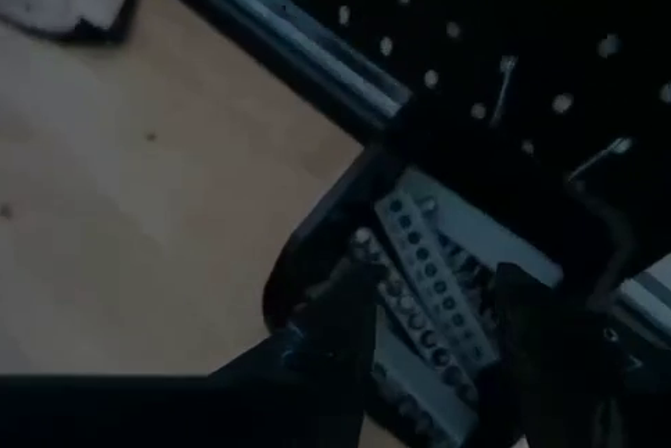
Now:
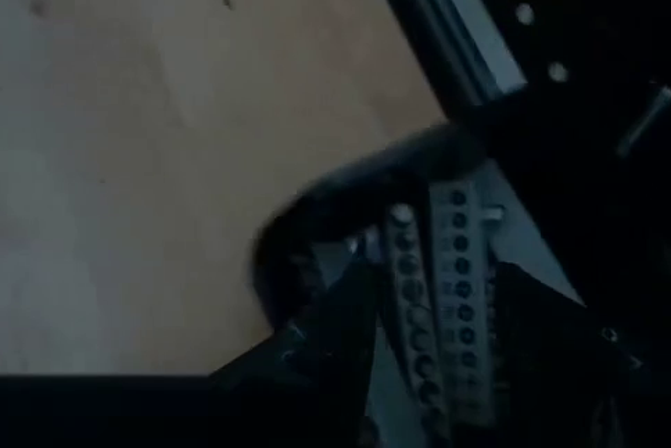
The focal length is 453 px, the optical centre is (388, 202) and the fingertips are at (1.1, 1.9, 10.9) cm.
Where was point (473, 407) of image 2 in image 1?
[477, 352]
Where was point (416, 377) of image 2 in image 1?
[426, 349]
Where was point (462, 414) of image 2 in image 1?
[472, 360]
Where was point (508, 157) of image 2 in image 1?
[422, 157]
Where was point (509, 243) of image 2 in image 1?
[449, 220]
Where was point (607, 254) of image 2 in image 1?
[519, 195]
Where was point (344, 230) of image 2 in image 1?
[325, 272]
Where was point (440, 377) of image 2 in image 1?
[445, 342]
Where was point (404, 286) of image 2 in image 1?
[386, 288]
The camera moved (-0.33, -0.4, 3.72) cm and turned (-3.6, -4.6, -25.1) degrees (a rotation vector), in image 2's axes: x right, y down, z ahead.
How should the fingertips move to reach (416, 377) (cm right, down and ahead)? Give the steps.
Same point in image 1: (426, 349)
Lens distortion: small
Corrected for the turn = (426, 349) rotated by (3.6, 4.6, 25.1) degrees = (401, 329)
Shift in y = 329 - 377 = -48 px
Pixels from centre = 329 - 202 = 127 px
Depth = (focal length * move down - pixels from centre * move ahead) / shift = (453 * (-0.4) - 127 * 3.72) / (-48) = (-181.2 - 472.44) / (-48) = -653.64 / (-48) = 13.6 cm
Right of the camera = (x - centre x) * depth / focal length = (416 - 388) * 13.6 / 453 = 0.8 cm
Down from the camera = (y - centre y) * depth / focal length = (377 - 202) * 13.6 / 453 = 5.3 cm
Offset = (right, down, depth) - fingertips = (0.8, 5.3, 13.6) - (1.1, 1.9, 10.9) = (-0.3, 3.4, 2.7) cm
Between the fingers? no
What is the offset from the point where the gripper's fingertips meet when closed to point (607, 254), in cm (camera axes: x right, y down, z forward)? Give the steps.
Same point in image 1: (519, 195)
Lens distortion: small
Corrected for the turn = (519, 195) rotated by (3.6, 4.6, 25.1) degrees = (555, 233)
Shift in x = 555 - 607 = -52 px
Pixels from centre = 555 - 388 = 167 px
Depth = (focal length * move right - pixels from centre * move ahead) / shift = (453 * (-0.33) - 167 * 3.72) / (-52) = (-149.49 - 621.24) / (-52) = -770.73 / (-52) = 14.8 cm
Right of the camera = (x - centre x) * depth / focal length = (607 - 388) * 14.8 / 453 = 7.2 cm
Down from the camera = (y - centre y) * depth / focal length = (254 - 202) * 14.8 / 453 = 1.7 cm
Offset = (right, down, depth) - fingertips = (7.2, 1.7, 14.8) - (1.1, 1.9, 10.9) = (6.1, -0.2, 3.9) cm
Between the fingers? no
